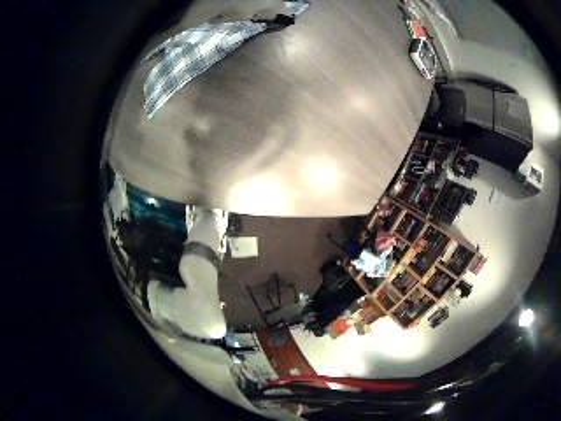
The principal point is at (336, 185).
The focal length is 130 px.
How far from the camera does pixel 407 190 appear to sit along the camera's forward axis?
1988 mm

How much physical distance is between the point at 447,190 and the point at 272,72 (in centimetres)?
212.2

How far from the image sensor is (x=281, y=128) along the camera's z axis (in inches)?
9.93

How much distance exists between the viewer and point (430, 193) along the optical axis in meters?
1.732

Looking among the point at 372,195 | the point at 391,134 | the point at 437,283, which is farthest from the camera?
the point at 437,283

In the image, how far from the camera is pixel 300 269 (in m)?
1.665

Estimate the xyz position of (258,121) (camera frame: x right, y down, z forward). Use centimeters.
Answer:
(-15.5, -12.6, 22.1)

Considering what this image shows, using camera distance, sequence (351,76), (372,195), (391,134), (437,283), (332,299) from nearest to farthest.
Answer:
(351,76)
(391,134)
(372,195)
(437,283)
(332,299)

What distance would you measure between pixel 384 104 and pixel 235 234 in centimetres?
147.0

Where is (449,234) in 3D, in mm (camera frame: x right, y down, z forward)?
(1399, 604, 1243)

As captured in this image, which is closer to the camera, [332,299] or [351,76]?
[351,76]

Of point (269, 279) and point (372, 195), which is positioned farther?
point (269, 279)

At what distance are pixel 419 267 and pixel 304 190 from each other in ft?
6.919

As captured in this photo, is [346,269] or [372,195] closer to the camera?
[372,195]

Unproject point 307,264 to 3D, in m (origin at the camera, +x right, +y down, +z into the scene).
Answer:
(-0.417, 1.134, 1.701)

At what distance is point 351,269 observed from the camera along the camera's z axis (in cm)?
208.4

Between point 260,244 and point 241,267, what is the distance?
44.3 cm

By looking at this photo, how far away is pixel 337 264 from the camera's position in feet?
6.599

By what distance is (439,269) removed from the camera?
130.1 cm

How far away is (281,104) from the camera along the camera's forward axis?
0.230 m

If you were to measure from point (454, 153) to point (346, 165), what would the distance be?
2.108 meters

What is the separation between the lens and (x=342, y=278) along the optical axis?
1711 millimetres

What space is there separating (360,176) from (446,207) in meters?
1.810
